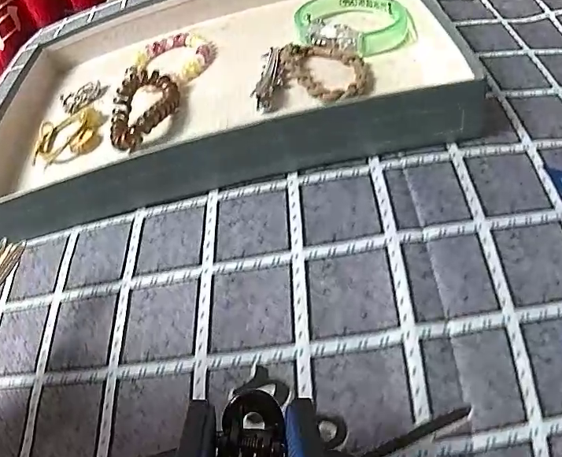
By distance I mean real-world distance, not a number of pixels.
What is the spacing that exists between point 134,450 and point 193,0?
1.081 feet

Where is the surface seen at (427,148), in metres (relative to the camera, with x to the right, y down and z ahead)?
(0.070, -0.039, 0.224)

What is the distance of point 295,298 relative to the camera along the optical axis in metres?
0.186

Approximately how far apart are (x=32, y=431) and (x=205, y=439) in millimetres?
125

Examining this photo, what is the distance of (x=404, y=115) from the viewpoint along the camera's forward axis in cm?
20.7

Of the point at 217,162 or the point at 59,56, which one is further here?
the point at 59,56

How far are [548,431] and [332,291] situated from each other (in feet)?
0.314

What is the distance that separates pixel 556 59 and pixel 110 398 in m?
0.305

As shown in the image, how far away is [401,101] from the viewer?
20.1cm

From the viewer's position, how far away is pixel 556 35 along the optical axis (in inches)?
10.66

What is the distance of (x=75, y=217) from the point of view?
239 millimetres

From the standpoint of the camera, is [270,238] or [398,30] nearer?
[270,238]

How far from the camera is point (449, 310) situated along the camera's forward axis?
16.9 centimetres

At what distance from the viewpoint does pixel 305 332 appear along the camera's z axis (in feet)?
0.578

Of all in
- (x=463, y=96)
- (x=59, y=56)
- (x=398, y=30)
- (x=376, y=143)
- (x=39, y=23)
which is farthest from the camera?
(x=39, y=23)

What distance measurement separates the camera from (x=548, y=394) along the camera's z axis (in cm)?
14.0

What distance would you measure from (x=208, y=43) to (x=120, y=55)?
0.301ft

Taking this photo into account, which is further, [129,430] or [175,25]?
[175,25]

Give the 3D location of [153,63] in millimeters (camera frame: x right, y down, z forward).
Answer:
(-91, -124, 336)

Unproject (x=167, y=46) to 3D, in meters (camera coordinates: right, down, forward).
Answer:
(-0.083, -0.139, 0.341)

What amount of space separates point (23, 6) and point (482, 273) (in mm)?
941

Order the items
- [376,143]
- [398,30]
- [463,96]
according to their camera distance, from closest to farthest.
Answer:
[463,96]
[376,143]
[398,30]

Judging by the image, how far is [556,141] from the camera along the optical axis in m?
0.211
